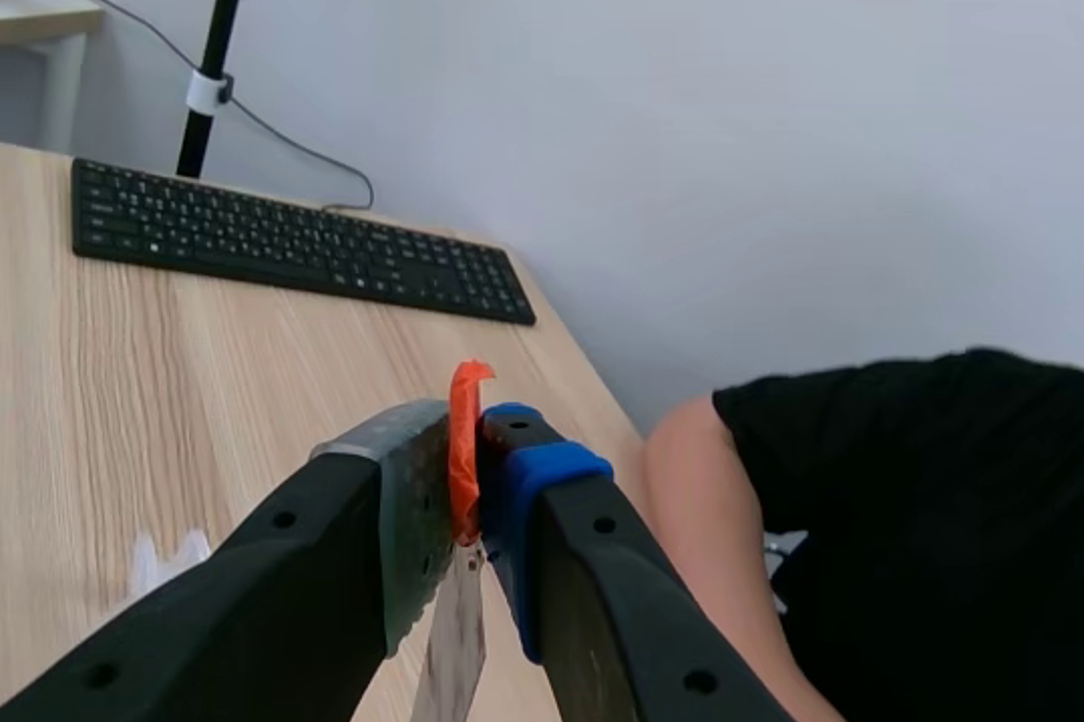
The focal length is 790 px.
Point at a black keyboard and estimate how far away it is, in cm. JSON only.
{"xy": [131, 216], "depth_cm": 61.2}
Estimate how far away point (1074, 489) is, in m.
0.51
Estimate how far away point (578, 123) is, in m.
0.81
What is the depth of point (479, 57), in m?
0.81
